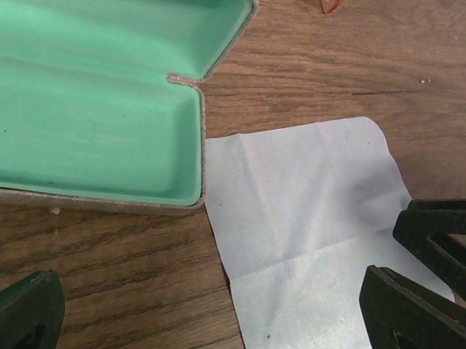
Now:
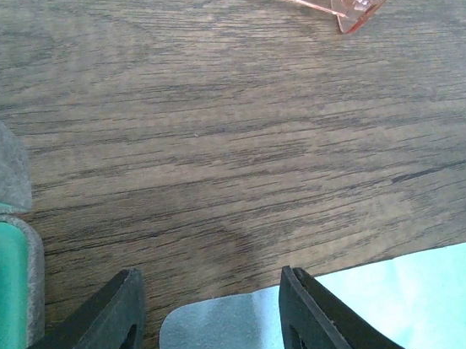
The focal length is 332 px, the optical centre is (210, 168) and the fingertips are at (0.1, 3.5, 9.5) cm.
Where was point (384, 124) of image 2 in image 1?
[348, 65]
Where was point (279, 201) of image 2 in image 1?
[290, 91]
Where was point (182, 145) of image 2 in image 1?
[239, 56]
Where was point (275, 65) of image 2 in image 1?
[287, 24]
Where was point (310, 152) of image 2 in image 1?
[307, 71]
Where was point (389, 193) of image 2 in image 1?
[350, 99]
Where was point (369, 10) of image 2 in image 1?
out of view
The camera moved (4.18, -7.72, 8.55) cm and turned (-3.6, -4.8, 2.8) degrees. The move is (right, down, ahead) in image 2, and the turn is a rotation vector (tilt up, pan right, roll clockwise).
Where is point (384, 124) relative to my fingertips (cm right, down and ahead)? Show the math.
Same point in image 1: (348, 65)
Lens distortion: small
With the camera's turn undone = (348, 65) rotated by (3.6, 4.8, -2.8) degrees = (379, 29)
Parallax in y = 29 - 124 = -95 px
Pixels from centre = 29 - 168 = -139 px
Depth = (focal length * move down - pixels from centre * move ahead) / parallax = (332 * (-7.72) - (-139) * 8.55) / (-95) = (-2563.04 - (-1188.45)) / (-95) = -1374.59 / (-95) = 14.5 cm
Right of the camera = (x - centre x) * depth / focal length = (384 - 210) * 14.5 / 332 = 7.6 cm
Down from the camera = (y - centre y) * depth / focal length = (124 - 168) * 14.5 / 332 = -1.9 cm
From the fingertips = (right, down, depth) - fingertips = (7.6, -1.9, 14.5) - (0.1, 3.5, 9.5) = (7.5, -5.4, 5.0) cm
Between the fingers? no
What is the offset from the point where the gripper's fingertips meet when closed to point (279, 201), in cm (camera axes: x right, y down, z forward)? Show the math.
Same point in image 1: (290, 91)
Lens distortion: small
With the camera's turn undone = (290, 91) rotated by (3.6, 4.8, -2.8) degrees = (317, 62)
Parallax in y = 62 - 201 = -139 px
Pixels from centre = 62 - 168 = -106 px
Depth = (focal length * move down - pixels from centre * move ahead) / parallax = (332 * (-7.72) - (-106) * 8.55) / (-139) = (-2563.04 - (-906.3)) / (-139) = -1656.74 / (-139) = 11.9 cm
Right of the camera = (x - centre x) * depth / focal length = (279 - 210) * 11.9 / 332 = 2.5 cm
Down from the camera = (y - centre y) * depth / focal length = (201 - 168) * 11.9 / 332 = 1.2 cm
From the fingertips = (right, down, depth) - fingertips = (2.5, 1.2, 11.9) - (0.1, 3.5, 9.5) = (2.4, -2.3, 2.4) cm
Between the fingers? no
